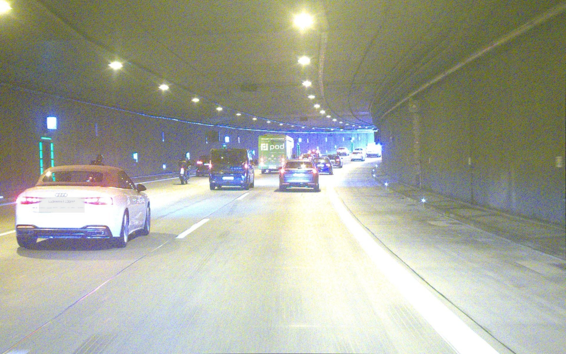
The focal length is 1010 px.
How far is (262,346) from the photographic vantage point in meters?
8.37

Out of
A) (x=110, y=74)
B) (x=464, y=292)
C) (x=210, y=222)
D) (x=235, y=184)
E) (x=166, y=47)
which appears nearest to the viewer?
(x=464, y=292)

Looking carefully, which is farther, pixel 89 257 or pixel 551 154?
pixel 551 154

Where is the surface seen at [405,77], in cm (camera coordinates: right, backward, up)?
(578, -4685, 443)

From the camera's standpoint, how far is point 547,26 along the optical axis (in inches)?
757

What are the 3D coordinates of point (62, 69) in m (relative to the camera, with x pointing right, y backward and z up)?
(-8.29, -38.32, 3.91)

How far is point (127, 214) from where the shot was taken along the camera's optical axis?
16.1 m

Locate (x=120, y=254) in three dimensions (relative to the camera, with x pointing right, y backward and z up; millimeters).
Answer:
(-2558, -16044, -1283)

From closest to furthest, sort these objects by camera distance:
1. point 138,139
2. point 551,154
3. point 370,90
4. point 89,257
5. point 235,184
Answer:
point 89,257 → point 551,154 → point 235,184 → point 370,90 → point 138,139

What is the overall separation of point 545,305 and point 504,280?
2212 millimetres

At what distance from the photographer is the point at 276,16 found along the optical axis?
26.6 meters

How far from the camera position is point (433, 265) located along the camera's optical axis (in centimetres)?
1504

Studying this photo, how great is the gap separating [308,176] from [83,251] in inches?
1106

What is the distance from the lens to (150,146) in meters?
65.9

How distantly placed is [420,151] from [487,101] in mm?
18714

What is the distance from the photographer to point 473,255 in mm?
16649

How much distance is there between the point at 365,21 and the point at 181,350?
19972 millimetres

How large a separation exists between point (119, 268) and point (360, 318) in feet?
17.1

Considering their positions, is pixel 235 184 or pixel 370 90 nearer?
pixel 235 184

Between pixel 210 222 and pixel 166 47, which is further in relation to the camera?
pixel 166 47

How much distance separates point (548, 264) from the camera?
50.3 ft

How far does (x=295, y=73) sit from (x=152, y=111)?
24533 mm

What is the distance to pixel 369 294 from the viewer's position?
11.6m
